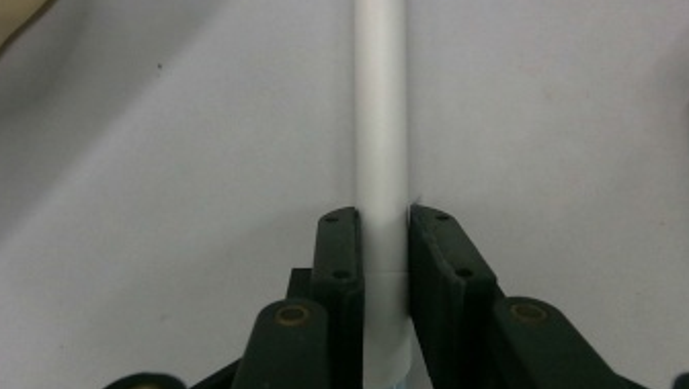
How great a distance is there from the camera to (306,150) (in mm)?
116

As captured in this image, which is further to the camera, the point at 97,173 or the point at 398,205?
the point at 97,173

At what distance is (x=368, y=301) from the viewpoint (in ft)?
0.294

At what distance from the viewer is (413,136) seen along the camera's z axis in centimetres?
11.7

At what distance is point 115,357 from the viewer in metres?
0.109

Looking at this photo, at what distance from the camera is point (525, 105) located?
0.118 m

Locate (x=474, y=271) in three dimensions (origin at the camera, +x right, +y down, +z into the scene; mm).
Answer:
(21, 12, 70)

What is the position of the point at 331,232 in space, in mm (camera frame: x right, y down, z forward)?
(-2, 7, 84)

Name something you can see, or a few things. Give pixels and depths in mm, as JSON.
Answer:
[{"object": "white marker", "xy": [378, 121], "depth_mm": 93}]

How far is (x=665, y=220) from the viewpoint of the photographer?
4.47 inches

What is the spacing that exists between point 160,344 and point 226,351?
1.6 cm

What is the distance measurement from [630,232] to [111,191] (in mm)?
134

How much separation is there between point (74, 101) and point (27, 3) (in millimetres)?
24

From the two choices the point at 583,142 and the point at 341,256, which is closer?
the point at 341,256

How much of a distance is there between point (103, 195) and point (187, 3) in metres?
0.056

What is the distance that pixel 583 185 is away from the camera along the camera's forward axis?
0.115 meters

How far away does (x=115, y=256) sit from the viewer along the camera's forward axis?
112 mm
